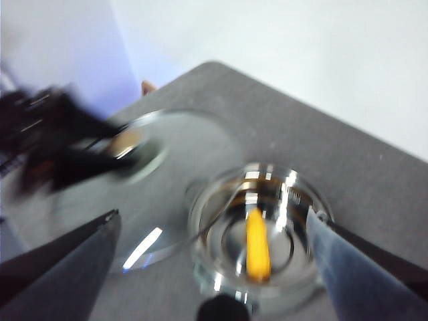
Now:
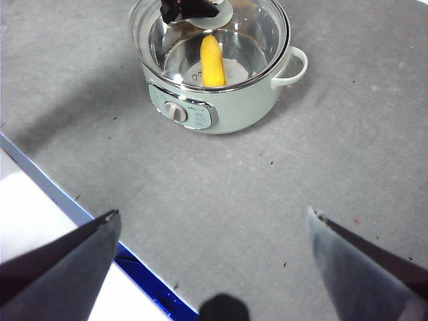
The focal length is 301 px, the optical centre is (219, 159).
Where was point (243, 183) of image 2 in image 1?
out of view
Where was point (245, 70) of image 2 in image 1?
[287, 241]
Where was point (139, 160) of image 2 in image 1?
out of view
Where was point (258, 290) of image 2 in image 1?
out of view
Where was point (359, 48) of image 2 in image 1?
[402, 224]
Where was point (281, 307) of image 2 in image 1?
out of view
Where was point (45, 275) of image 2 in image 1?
on the gripper
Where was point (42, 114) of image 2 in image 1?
hidden
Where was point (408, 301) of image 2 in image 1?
on the gripper
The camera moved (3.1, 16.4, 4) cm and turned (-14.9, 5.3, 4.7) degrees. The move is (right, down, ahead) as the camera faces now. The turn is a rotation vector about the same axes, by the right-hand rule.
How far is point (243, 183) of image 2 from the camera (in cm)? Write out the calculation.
Same point in image 1: out of view, so can't triangulate
Depth by eye ≈ 50.6 cm
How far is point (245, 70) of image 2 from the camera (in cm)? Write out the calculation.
Same point in image 1: (287, 241)
Lens distortion: small
Without the rotation = (287, 241) rotated by (14.9, -5.3, -4.7) degrees = (259, 156)
Parallax in y = 156 - 70 = 86 px
Pixels from centre = 156 - 159 = -3 px
Depth = (focal length · move down - pixels from centre · move ahead) / parallax = (301 · 16.4 - (-3) · 4) / 86 = (4936.4 - (-12)) / 86 = 4948.4 / 86 = 57.5 cm
